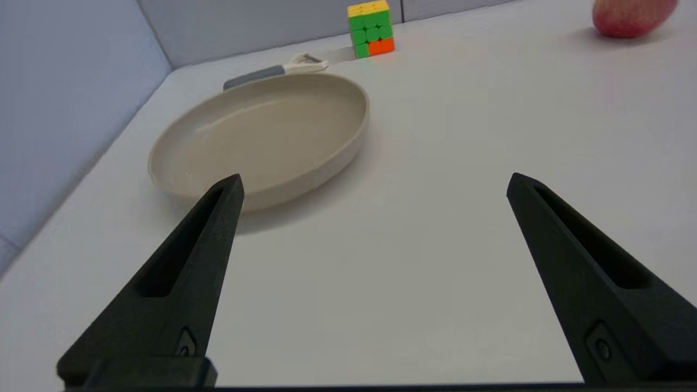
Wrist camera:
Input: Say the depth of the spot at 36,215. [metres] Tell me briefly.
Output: The camera is separated from the spot at 36,215 by 0.339 m.
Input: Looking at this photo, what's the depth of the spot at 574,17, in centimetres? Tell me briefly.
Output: The camera is separated from the spot at 574,17 by 47.2 cm.
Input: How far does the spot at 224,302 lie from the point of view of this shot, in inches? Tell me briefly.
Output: The distance from the camera to the spot at 224,302 is 9.0 in.
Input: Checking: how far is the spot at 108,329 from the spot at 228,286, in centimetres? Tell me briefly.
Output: The distance separating the spot at 108,329 and the spot at 228,286 is roughly 18.1 cm.
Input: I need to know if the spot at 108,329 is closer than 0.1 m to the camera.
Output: yes
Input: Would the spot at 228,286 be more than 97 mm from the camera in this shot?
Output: yes
